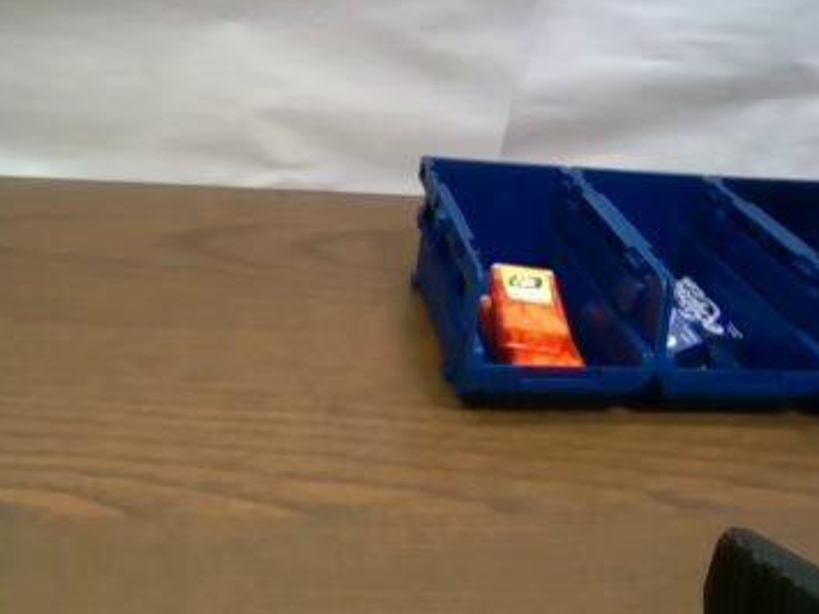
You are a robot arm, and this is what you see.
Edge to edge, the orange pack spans four centimetres.
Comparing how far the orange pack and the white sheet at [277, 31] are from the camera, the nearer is the orange pack.
